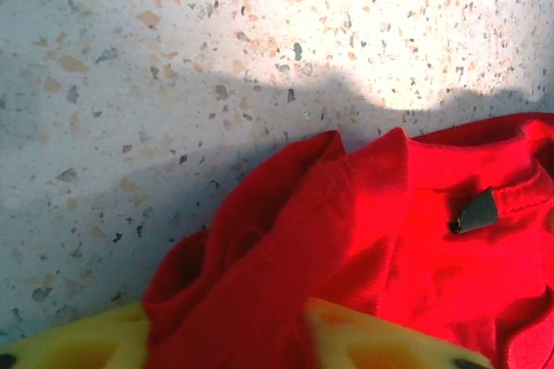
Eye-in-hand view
Input: Which is nearest the camera out of the small dark tag and the red cloth? Answer in a sentence.
Output: Of the red cloth and the small dark tag, the one nearer the lens is the red cloth.
